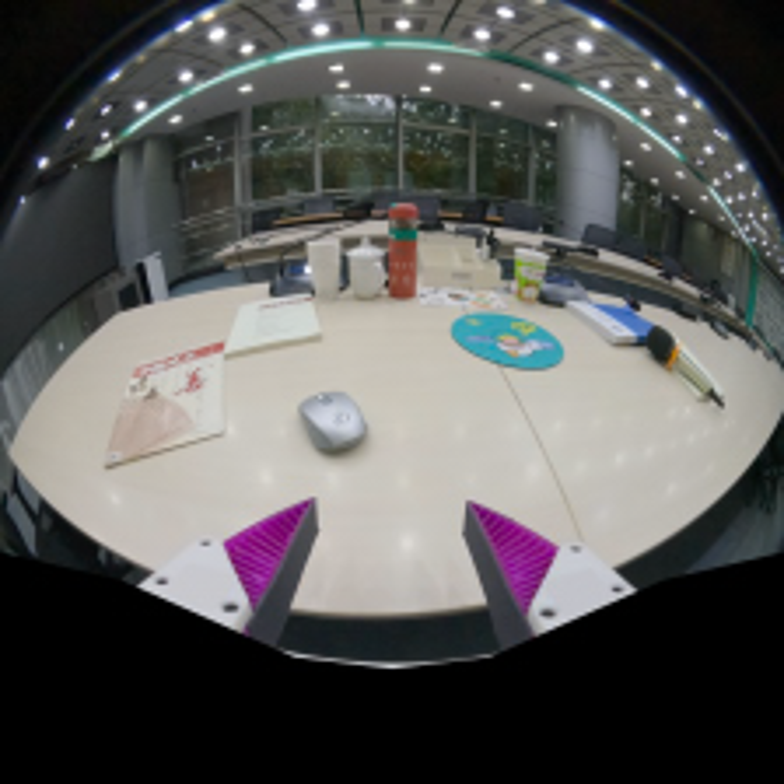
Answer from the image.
Would the centre of the photo get closer to the booklet if the booklet were nudged slightly rightward?
[A] yes
[B] no
A
Suppose the arm on whichever side of the frame is closer handles the booklet. Is that the left-side arm?
[A] no
[B] yes
B
Imagine showing someone this image flipped left-to-right; which object would they see farther right, the mouse or the teal disc?
[A] the teal disc
[B] the mouse
B
To move the view from the mouse over to the teal disc, should the camera pan left or right?
[A] left
[B] right
B
